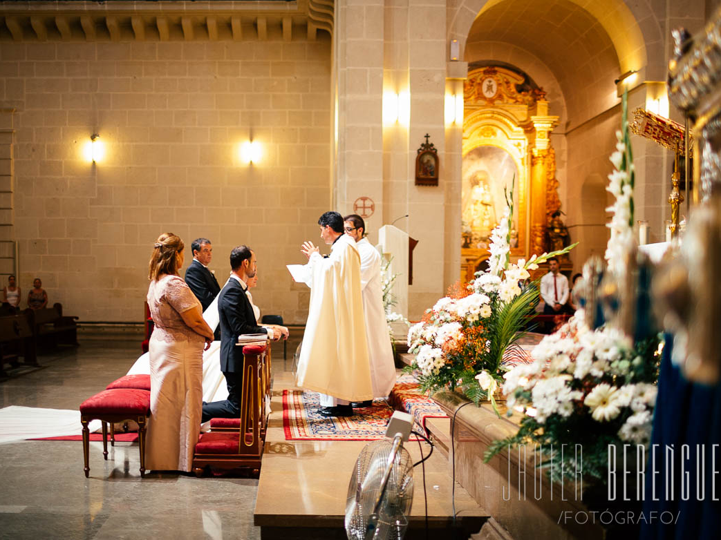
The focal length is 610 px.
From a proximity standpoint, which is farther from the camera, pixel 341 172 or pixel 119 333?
pixel 119 333

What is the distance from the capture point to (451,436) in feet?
12.2

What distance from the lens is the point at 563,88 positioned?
12.6m

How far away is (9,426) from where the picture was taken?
556 centimetres

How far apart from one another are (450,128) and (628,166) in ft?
25.0

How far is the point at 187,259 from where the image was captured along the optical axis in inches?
477

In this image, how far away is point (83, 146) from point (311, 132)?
448cm

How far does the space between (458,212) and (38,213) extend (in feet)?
27.9

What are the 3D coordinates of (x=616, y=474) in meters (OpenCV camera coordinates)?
(0.77, 0.61, 1.83)

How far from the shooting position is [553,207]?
40.7ft

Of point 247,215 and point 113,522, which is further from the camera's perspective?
point 247,215

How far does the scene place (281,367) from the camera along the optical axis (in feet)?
28.2

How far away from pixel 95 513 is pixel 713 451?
3468 mm

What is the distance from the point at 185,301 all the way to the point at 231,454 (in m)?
1.13

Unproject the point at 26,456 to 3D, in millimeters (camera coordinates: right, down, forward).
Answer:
(-2605, 1453, 4787)

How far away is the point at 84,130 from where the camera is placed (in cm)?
1205

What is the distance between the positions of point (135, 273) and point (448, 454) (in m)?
9.68

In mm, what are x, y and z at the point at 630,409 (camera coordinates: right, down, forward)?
(812, 418, 1831)

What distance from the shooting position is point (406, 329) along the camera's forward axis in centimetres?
759

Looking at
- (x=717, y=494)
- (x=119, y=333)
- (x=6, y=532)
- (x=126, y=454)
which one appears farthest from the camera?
(x=119, y=333)

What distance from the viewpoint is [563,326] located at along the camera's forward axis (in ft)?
7.22

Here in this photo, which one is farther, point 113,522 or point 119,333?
point 119,333

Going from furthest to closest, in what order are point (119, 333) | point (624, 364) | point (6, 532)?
point (119, 333) > point (6, 532) > point (624, 364)
